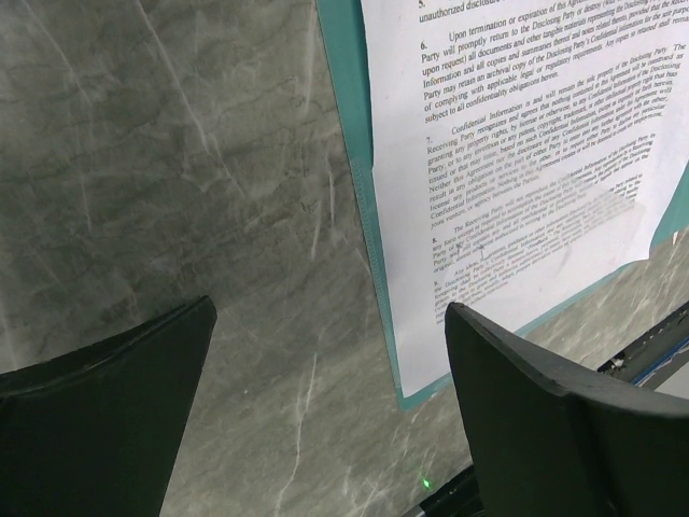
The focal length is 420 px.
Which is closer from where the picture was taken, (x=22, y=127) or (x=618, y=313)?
(x=22, y=127)

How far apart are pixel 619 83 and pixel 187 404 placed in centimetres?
24.3

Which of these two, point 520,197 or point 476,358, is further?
point 520,197

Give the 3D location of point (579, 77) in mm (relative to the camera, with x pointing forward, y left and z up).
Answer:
(191, -109, 84)

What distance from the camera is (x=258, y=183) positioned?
0.141 m

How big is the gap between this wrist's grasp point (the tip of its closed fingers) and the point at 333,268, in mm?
28

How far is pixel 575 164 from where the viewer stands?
219mm

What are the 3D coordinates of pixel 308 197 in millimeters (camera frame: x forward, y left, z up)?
(153, 13, 23)

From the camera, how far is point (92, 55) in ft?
0.342

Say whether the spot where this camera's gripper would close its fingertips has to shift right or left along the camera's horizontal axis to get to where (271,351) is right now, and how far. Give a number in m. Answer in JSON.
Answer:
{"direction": "left", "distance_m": 0.024}

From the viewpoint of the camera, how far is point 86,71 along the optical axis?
10.5 centimetres

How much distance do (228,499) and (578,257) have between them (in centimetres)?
24.6

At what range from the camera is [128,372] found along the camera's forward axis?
94 mm

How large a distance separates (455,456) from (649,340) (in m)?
0.247

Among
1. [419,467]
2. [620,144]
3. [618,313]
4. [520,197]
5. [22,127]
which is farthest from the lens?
[618,313]

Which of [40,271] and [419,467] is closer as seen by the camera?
[40,271]

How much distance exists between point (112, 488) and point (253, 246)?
3.31 inches

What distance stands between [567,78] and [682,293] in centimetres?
32.5

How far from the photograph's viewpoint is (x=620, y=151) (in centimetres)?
23.5

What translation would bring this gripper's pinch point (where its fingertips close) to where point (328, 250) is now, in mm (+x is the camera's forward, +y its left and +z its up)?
(19, 0, 22)

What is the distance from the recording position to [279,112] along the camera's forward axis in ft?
0.439

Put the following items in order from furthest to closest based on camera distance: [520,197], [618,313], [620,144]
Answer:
[618,313], [620,144], [520,197]

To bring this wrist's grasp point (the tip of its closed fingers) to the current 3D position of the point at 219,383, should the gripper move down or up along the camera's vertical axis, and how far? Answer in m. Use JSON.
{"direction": "down", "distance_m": 0.032}

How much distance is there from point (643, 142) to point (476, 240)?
129 mm

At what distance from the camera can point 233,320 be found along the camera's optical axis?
0.161 m

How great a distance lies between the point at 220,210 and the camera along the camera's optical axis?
5.47 inches

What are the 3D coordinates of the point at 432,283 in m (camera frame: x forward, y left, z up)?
(0.207, -0.044, -0.011)
